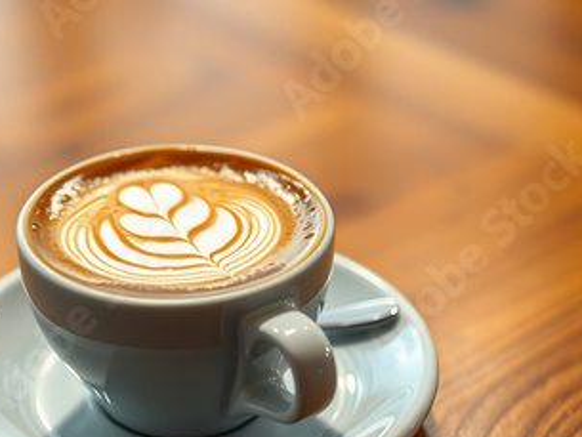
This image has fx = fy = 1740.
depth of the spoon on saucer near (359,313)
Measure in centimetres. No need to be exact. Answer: 57 cm
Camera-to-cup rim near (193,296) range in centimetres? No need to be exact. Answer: 50 cm
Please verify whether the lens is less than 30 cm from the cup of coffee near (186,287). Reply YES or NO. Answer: NO
